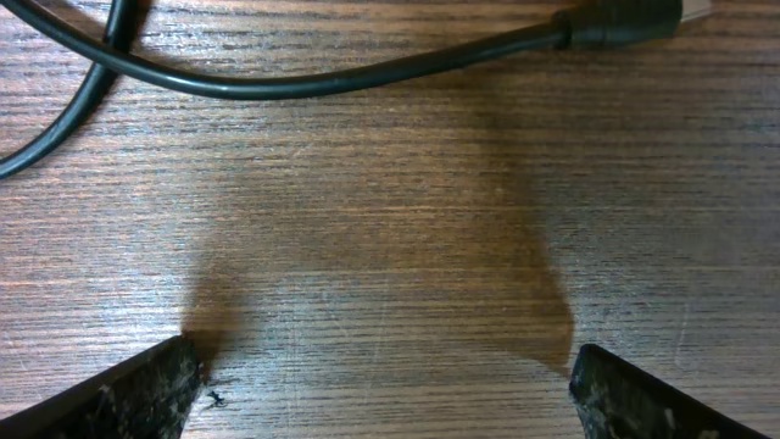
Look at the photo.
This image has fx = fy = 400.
Query: Is the plug seen at (605, 23) positioned less than 4.9 centimeters from the arm's fingertips?
Result: no
